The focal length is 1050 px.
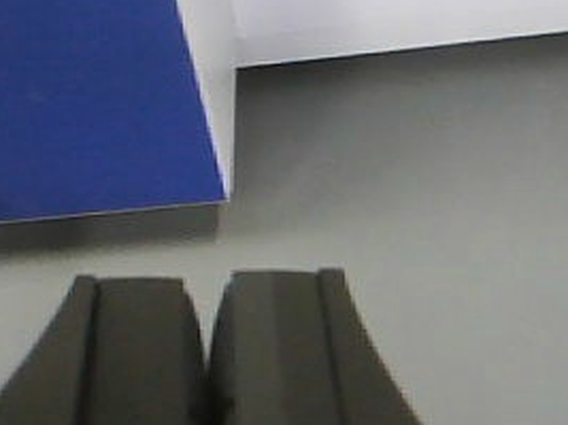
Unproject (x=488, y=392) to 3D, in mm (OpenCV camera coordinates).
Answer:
(212, 184, 1146)

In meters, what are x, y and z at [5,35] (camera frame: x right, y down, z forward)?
(-0.303, -0.192, 1.113)

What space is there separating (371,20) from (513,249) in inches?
16.63

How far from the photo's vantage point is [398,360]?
120.0 cm

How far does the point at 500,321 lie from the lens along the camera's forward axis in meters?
1.21

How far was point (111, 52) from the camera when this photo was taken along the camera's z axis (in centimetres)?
112.9

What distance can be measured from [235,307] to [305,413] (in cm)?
1.9

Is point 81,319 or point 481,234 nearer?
point 81,319

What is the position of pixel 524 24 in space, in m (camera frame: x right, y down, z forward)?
(0.347, -0.272, 1.517)

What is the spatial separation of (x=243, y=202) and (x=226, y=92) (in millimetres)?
154

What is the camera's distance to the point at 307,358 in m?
0.10

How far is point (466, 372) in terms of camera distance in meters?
1.17

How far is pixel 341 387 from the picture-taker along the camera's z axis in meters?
0.10

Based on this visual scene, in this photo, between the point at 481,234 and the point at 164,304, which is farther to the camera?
the point at 481,234

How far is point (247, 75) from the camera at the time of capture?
63.46 inches

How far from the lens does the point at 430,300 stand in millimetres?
1245

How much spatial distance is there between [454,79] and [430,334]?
18.38 inches

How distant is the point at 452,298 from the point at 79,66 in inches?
19.74

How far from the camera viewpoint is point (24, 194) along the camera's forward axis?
128.4 centimetres

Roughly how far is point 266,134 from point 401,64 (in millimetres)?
240
